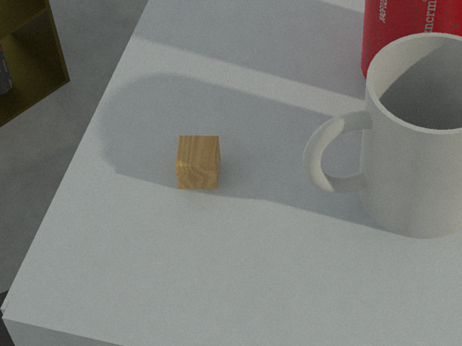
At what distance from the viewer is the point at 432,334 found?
0.523m

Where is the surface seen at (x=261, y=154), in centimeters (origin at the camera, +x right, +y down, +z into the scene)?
(1.9, -1.1, 60.6)

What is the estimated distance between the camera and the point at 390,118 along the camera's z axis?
496mm

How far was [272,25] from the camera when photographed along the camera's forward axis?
67.7 centimetres

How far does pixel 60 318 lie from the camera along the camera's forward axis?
0.541 metres

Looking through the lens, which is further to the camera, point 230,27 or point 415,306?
point 230,27

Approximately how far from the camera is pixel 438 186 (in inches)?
20.53

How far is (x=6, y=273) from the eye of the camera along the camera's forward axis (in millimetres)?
2016

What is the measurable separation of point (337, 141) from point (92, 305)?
0.183m

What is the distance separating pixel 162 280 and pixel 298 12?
233 mm

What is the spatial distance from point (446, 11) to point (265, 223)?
160mm

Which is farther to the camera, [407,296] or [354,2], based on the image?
[354,2]

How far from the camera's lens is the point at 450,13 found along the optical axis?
0.553 meters

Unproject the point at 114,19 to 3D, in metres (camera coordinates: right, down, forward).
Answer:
(-0.295, -0.389, 2.474)

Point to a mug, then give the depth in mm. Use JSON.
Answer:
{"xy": [400, 152], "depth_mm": 509}

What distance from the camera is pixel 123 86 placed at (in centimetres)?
64.9

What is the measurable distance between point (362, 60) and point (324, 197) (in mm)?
103
